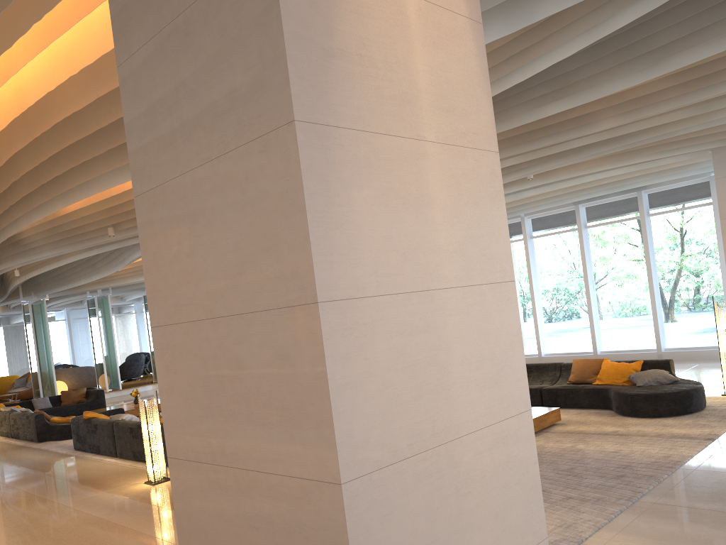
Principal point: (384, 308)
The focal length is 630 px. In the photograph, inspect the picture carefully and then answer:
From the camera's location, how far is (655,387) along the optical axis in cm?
821

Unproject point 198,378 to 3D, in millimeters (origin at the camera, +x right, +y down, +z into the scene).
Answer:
(-813, 304, 2739)

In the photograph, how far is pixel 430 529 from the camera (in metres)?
2.45

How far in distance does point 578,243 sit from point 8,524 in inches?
462

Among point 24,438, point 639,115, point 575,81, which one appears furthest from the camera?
point 24,438

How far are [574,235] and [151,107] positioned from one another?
12530 millimetres

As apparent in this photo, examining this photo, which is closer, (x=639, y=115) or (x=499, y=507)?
(x=499, y=507)

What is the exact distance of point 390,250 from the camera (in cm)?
242

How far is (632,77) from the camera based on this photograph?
559cm

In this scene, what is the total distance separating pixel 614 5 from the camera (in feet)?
13.8

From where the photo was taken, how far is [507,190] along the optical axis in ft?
35.6

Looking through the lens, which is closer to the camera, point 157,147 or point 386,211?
point 386,211

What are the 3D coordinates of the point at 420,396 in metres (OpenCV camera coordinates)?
(0.14, 0.34, 2.47)

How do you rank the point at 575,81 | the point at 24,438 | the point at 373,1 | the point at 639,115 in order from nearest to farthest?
the point at 373,1 → the point at 575,81 → the point at 639,115 → the point at 24,438

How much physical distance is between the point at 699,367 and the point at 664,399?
4360 millimetres

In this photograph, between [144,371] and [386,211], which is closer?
[386,211]

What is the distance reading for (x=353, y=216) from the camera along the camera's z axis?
230 cm

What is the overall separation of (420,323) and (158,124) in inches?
57.5

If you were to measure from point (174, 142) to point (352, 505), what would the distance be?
5.53 ft

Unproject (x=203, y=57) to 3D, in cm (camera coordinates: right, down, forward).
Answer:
(-72, -99, 248)

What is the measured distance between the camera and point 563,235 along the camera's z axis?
1431 centimetres

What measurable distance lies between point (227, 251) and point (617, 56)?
444 centimetres

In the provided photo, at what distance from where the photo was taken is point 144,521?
632 centimetres
